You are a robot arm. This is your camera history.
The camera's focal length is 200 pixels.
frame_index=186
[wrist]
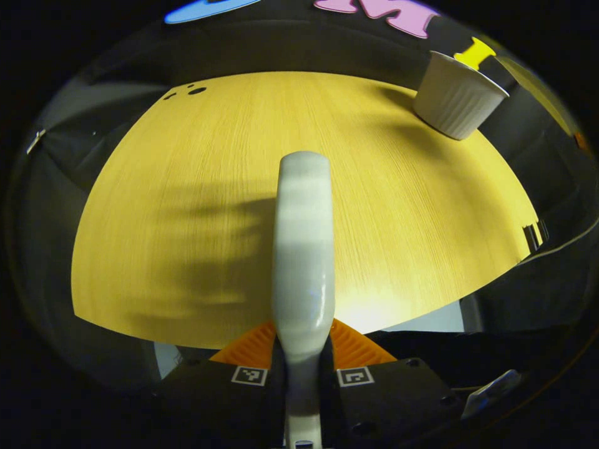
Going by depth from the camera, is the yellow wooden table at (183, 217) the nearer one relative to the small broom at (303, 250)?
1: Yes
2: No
2
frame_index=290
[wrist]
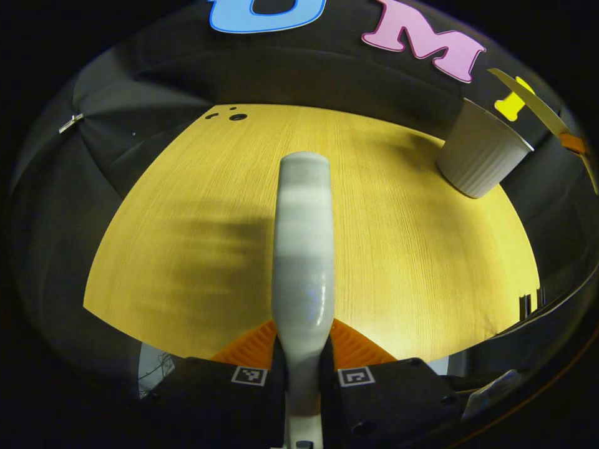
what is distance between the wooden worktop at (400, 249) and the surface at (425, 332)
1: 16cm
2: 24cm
1
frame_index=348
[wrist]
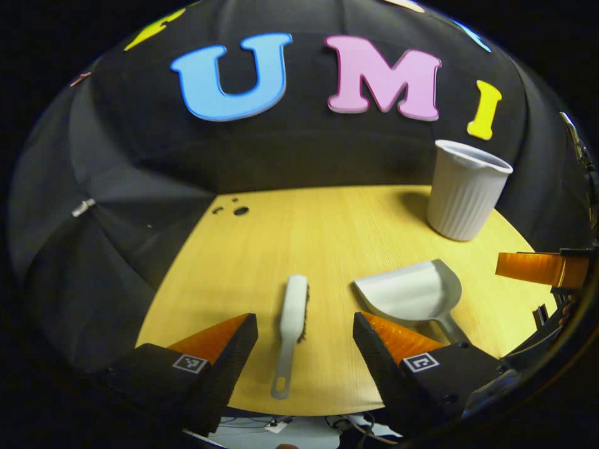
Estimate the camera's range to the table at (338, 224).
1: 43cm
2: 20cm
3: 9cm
1
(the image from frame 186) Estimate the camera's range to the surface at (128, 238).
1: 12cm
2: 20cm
2
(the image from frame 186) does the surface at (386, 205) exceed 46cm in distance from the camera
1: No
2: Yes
1
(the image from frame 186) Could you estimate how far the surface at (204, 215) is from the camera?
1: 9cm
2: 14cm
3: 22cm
3
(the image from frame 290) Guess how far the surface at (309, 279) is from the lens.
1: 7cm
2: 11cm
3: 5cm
2
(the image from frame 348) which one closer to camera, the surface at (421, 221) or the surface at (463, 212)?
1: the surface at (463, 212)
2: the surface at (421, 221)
1
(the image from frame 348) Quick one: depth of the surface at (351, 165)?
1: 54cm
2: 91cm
1
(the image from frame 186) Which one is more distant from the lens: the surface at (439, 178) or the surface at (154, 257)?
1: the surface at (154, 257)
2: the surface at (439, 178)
2
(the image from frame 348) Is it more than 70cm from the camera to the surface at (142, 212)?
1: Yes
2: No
2
